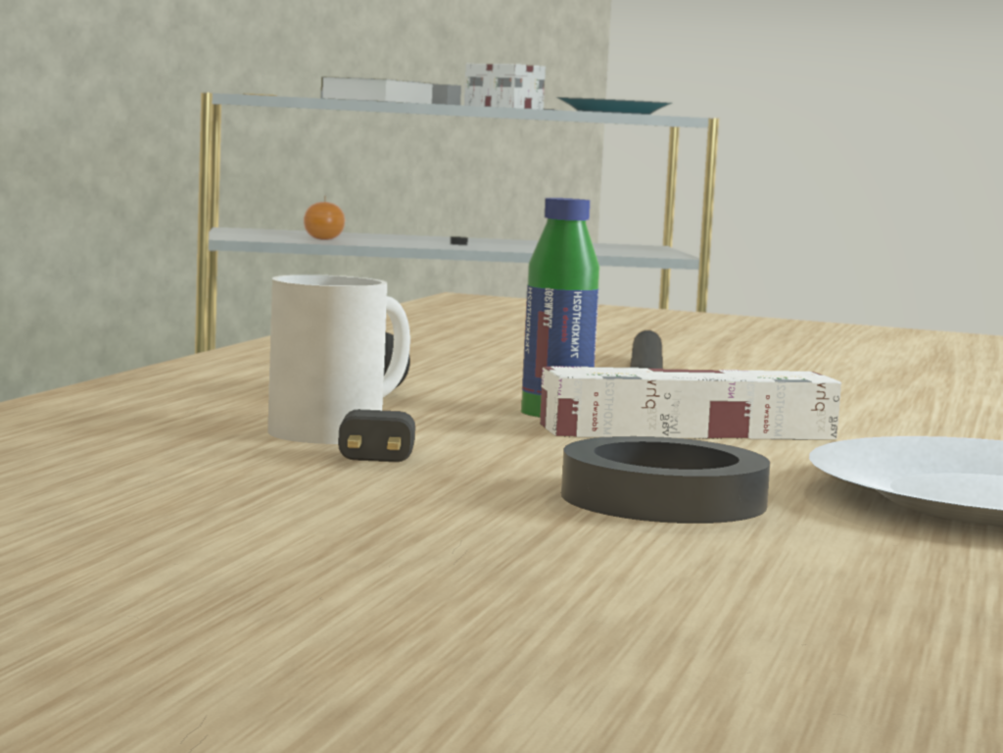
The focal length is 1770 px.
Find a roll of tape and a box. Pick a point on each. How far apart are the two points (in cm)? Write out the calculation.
Roll of tape: at (665, 486), depth: about 87.0 cm
Box: at (690, 403), depth: about 110.8 cm
Difference in the image plane: about 5.3 cm
Depth difference = 110.8 - 87.0 = 23.8 cm
Straight-line distance = sqrt(difference in the image plane^2 + depth difference^2) = sqrt(5.3^2 + 23.8^2) = 24.4 cm
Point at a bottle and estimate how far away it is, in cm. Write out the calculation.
Position in the image: (559, 298)
Opposite edges: (526, 306), (597, 309)
Span in pixels = sqrt((597 - 526)^2 + (309 - 306)^2) = 71 px
Physical span: about 4.6 cm
Distance from the camera = focal length * physical span / span in pixels = 1770 * 4.6 / 71 = 114.7 cm
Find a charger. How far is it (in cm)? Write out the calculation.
Position in the image: (376, 435)
Opposite edges: (338, 433), (414, 437)
Span in pixels = sqrt((414 - 338)^2 + (437 - 433)^2) = 76 px
Physical span: about 4.3 cm
Distance from the camera = focal length * physical span / span in pixels = 1770 * 4.3 / 76 = 100.1 cm
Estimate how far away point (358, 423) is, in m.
0.986
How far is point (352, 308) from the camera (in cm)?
102.8
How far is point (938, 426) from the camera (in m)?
1.211
